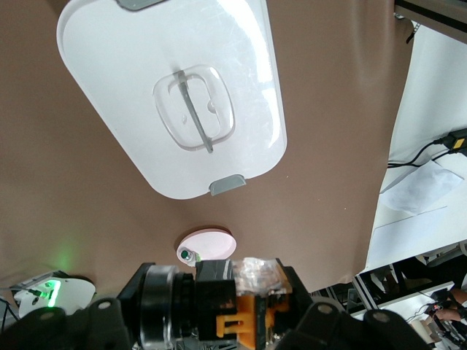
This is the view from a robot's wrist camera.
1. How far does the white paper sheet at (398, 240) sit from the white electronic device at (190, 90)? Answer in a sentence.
In the real scene, the white electronic device at (190, 90) and the white paper sheet at (398, 240) are separated by 118.3 cm, point to point.
